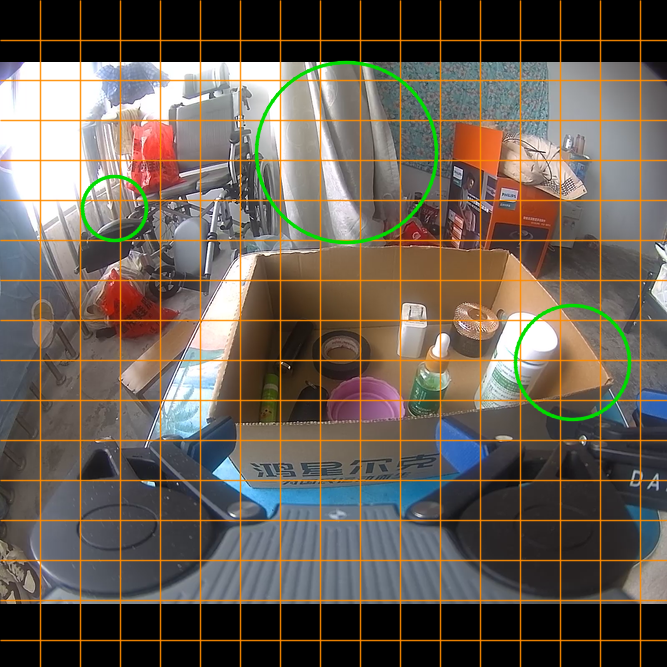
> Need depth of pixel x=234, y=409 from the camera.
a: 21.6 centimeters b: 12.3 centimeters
a: 21.6 centimeters
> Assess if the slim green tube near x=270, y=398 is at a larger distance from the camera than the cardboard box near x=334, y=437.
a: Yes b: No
a: Yes
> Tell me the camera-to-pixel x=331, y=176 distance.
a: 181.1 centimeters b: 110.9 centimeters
b: 110.9 centimeters
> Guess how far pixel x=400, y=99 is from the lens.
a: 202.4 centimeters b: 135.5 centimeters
b: 135.5 centimeters
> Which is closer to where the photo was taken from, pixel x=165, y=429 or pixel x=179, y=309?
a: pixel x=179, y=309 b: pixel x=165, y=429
b: pixel x=165, y=429
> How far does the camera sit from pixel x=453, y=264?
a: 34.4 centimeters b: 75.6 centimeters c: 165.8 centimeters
a: 34.4 centimeters
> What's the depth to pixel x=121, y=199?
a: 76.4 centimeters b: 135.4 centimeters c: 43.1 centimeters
b: 135.4 centimeters
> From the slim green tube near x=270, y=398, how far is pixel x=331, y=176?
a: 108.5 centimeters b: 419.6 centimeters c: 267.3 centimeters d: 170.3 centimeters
a: 108.5 centimeters
